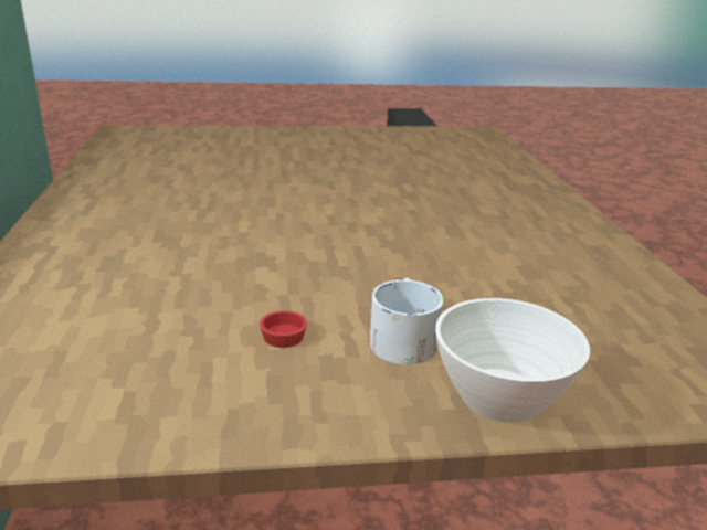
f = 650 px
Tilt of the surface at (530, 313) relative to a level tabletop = 78 deg
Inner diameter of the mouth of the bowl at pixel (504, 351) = 131mm
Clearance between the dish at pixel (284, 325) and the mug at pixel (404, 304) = 68mm
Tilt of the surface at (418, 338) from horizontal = 90 deg
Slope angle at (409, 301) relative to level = 90 deg
